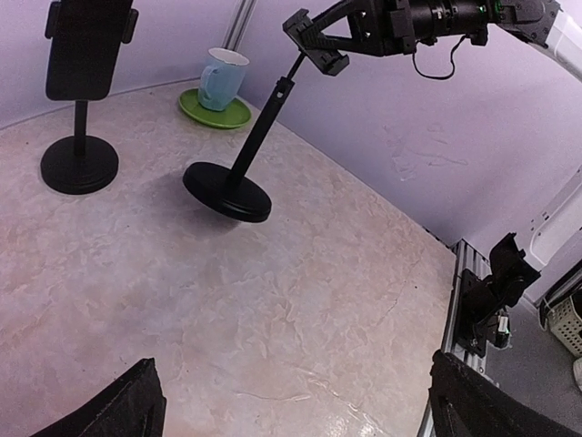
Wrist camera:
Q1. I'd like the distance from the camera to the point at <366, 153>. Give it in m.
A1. Approximately 0.706 m

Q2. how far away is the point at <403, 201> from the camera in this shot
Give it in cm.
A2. Approximately 71.0 cm

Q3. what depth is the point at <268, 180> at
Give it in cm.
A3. Approximately 51.9 cm

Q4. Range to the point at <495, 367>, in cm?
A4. Approximately 41.5 cm

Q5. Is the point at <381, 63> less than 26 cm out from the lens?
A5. No

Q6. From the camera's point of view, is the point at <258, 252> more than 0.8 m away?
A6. No

